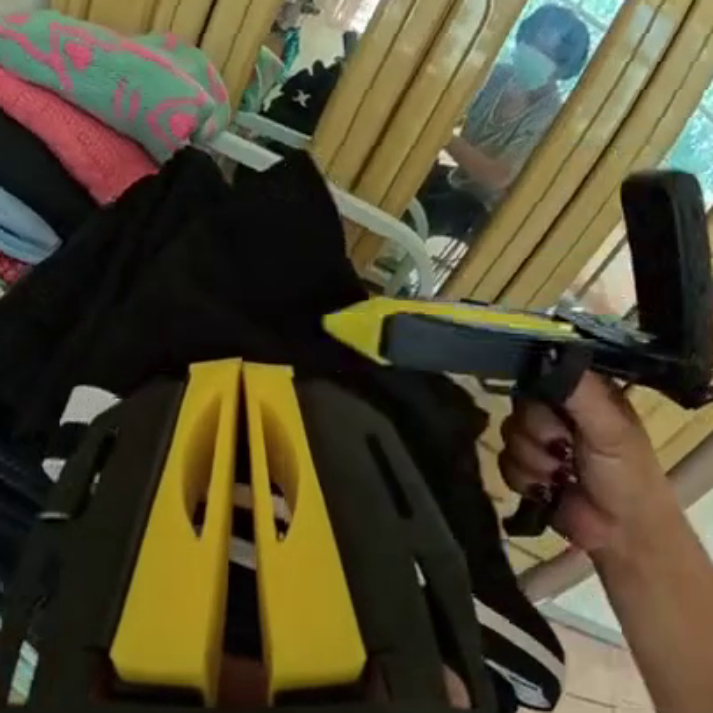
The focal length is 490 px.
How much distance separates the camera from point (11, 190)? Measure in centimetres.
35.4 centimetres
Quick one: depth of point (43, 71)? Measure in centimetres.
31.3 centimetres
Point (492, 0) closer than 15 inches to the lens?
no
